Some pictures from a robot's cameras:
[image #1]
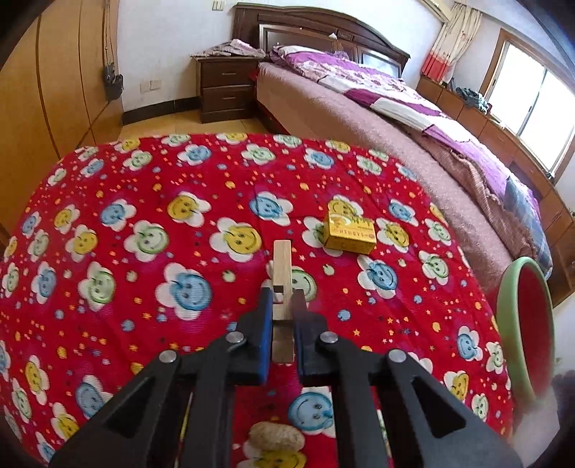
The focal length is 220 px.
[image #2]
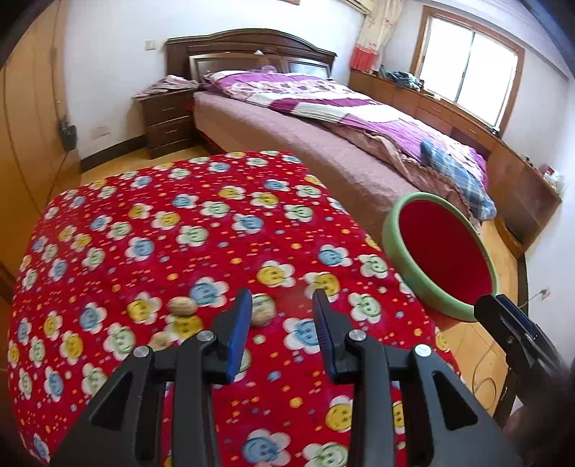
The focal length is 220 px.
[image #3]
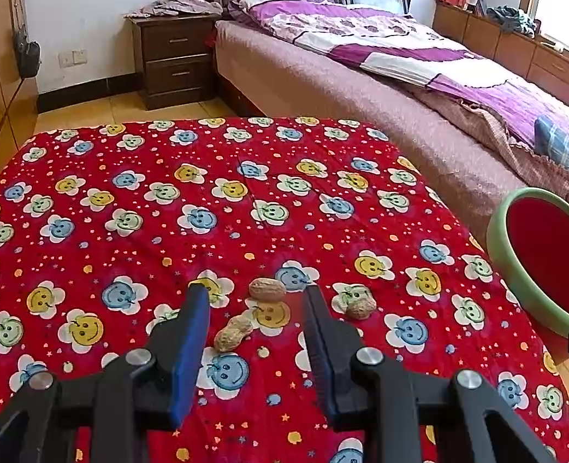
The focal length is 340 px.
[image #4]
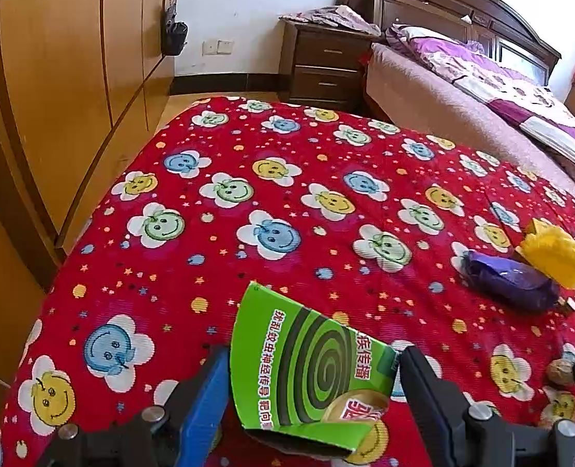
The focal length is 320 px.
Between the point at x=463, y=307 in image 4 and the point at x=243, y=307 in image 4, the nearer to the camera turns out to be the point at x=243, y=307 in image 4.
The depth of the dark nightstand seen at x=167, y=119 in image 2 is 52.0 inches.
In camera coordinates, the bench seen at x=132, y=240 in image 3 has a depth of 11.3 inches.
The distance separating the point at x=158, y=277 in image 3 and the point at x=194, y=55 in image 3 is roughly 66.2 inches.
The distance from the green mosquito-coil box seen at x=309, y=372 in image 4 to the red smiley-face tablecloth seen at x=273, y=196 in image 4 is 5.8 inches.
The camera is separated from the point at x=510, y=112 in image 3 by 36.0 inches.
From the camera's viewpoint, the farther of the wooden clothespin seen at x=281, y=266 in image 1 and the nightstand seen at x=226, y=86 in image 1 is the nightstand.
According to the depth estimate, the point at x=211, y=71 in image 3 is 66.3 inches from the camera.
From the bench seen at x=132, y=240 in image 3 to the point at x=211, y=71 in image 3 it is 66.1 inches.
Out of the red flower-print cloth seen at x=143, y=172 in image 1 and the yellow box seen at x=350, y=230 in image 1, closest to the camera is the yellow box.
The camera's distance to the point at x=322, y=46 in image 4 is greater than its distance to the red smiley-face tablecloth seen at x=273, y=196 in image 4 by 47.0 inches.
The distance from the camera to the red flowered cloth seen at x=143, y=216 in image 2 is 10.6 inches.
